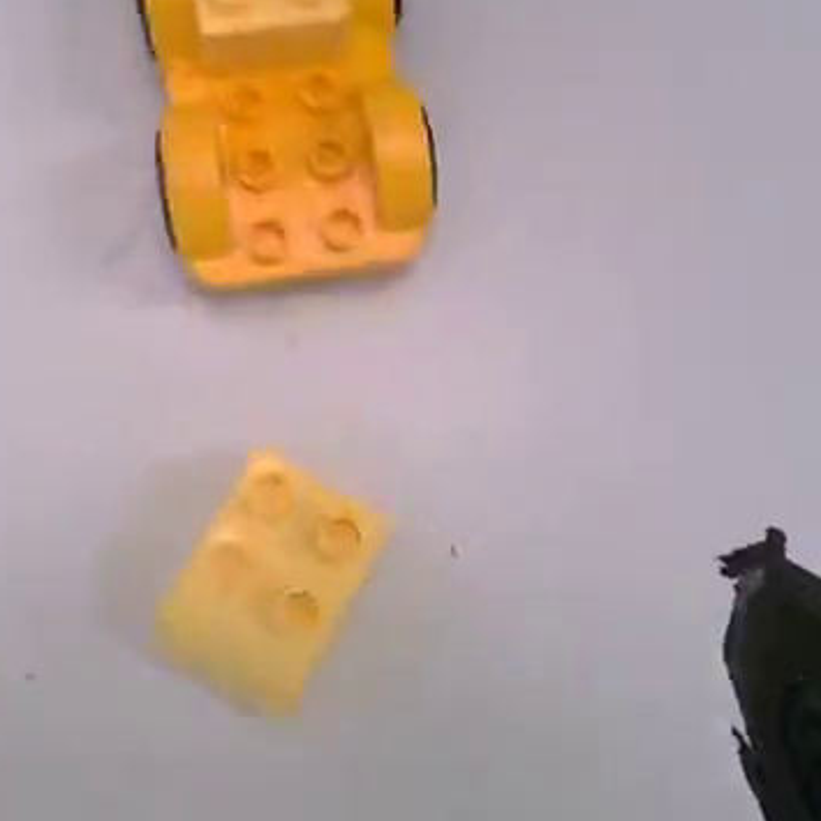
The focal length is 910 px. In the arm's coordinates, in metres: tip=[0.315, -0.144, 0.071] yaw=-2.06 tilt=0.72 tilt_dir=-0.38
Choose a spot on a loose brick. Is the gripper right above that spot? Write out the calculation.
Loose brick: pixel (271, 583)
Spot straight below the gripper: (332, 568)
Error right in the picture: about -0.012 m
Error up in the picture: about -0.003 m
Picture right, in the arm's axes = (cos(yaw), sin(yaw)) = (cos(-2.06), sin(-2.06)) = (-0.470, -0.883)
Picture up, in the arm's axes = (-sin(yaw), cos(yaw)) = (0.883, -0.470)
Move = error right * picture right + error up * picture up = -0.012 * (-0.470, -0.883) + (-0.003) * (0.883, -0.470) = (0.003, 0.012) m
Goal = tip + move = (0.315, -0.144) + (0.003, 0.012) = (0.318, -0.132) m
Length of the move = sqrt(0.003^2 + 0.012^2) = 0.012 m
Lined up (within 0.02 m)? 0.012 < 0.02, so yes
